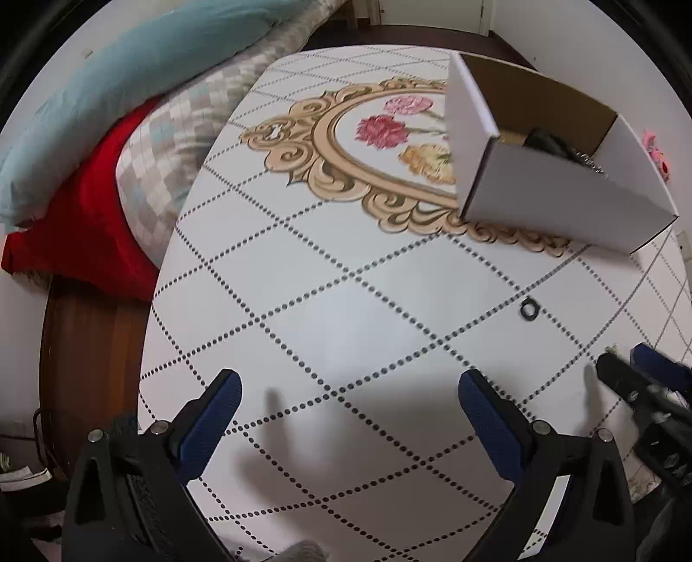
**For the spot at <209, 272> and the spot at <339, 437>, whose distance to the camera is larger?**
the spot at <209, 272>

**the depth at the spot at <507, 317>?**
0.13 m

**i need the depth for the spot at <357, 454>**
0.12 m

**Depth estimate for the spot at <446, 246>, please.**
0.15 m

